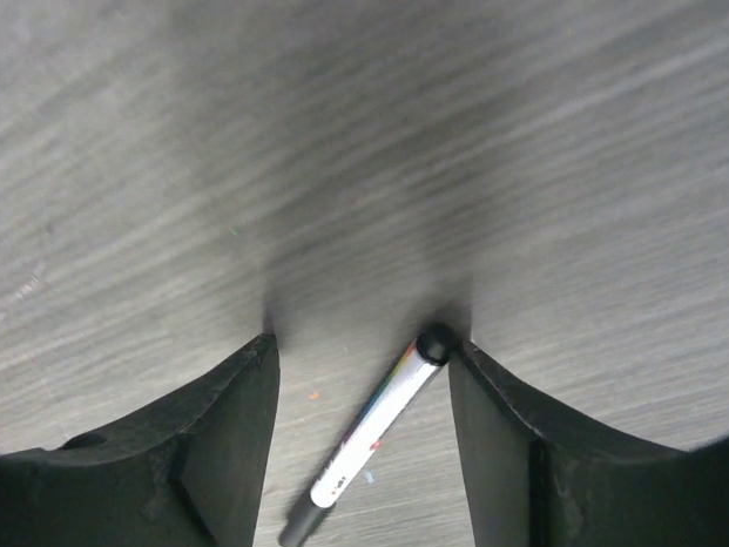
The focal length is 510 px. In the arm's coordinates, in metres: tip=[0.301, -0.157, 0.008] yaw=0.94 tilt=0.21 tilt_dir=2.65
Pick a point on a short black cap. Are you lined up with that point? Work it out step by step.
Short black cap: at (439, 340)
Where the gripper would land: (362, 349)
Gap right in the image ≈ 0.021 m
Gap up in the image ≈ 0.013 m
Image right, in the arm's axes = (cos(yaw), sin(yaw)) = (cos(0.94), sin(0.94)) = (0.590, 0.808)
Image up, in the arm's axes = (-sin(yaw), cos(yaw)) = (-0.808, 0.590)
Move = gap right × image right + gap up × image up = 0.021 × (0.590, 0.808) + 0.013 × (-0.808, 0.590) = (0.002, 0.025) m
New position = tip + move = (0.301, -0.157) + (0.002, 0.025) = (0.303, -0.132) m
Distance to move = √(0.002² + 0.025²) = 0.025 m
Lined up (within 0.02 m)? 0.025 ≥ 0.02, so no
